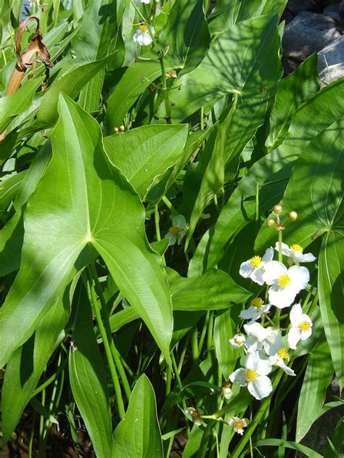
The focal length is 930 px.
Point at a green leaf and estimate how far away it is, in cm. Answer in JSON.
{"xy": [244, 206], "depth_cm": 90.8}
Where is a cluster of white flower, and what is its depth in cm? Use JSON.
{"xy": [271, 337], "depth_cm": 74.5}
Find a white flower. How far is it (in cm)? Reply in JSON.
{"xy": [255, 375], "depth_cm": 76.5}
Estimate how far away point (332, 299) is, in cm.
82.5
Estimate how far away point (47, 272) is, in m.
0.82
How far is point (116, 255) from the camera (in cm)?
81.3
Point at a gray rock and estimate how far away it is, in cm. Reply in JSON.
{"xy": [308, 35], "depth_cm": 233.6}
